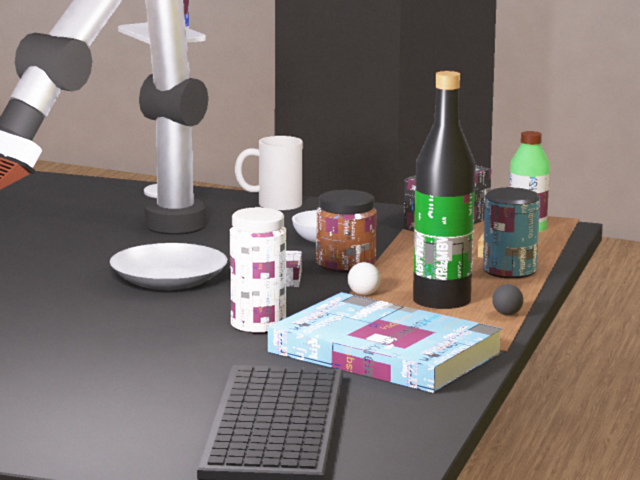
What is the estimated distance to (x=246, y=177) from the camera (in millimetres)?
5902

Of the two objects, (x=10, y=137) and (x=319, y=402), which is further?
(x=10, y=137)

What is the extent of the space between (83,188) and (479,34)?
1.47 metres

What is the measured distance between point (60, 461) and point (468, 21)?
91.08 inches

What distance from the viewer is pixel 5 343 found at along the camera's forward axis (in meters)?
2.40

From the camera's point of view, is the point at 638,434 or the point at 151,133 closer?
the point at 638,434

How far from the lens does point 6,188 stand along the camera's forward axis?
307.2 centimetres

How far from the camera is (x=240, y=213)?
242.6cm

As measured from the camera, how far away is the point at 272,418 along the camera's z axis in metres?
2.14

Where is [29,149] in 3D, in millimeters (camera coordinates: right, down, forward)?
(-369, -115, 2497)

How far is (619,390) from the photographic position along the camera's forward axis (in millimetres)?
4344

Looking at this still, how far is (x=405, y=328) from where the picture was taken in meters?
2.37

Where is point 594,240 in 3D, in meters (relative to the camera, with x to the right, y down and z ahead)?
(0.399, 0.001, 2.852)

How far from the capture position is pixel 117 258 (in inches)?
104.12

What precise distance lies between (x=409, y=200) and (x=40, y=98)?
60.2 cm

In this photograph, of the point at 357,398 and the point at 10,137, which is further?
the point at 10,137

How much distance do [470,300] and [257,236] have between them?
326 millimetres
